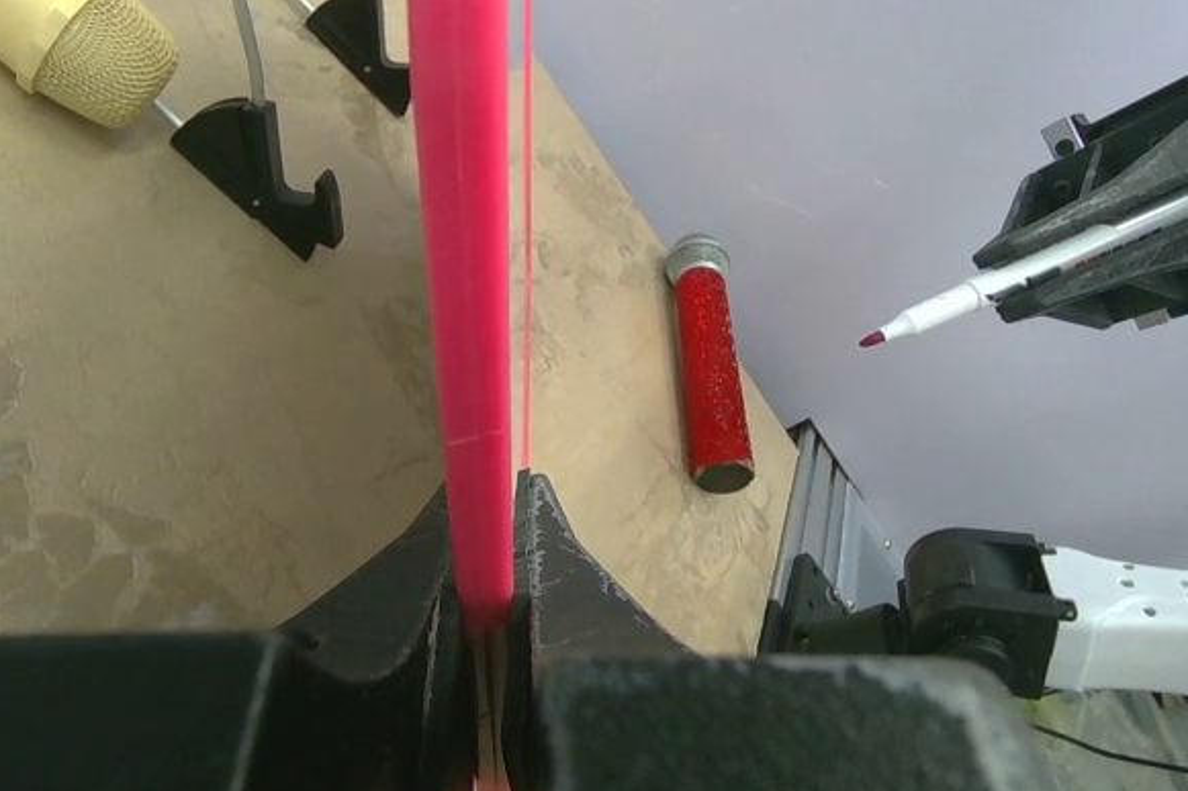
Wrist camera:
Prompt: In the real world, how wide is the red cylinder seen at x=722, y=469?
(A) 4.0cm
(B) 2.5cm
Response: A

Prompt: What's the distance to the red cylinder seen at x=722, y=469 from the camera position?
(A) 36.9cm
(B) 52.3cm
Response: B

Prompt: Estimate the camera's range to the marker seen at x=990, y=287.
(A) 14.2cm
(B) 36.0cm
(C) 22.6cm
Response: C

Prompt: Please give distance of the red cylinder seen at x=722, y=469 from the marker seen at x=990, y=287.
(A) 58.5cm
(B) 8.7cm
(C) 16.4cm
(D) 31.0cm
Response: D

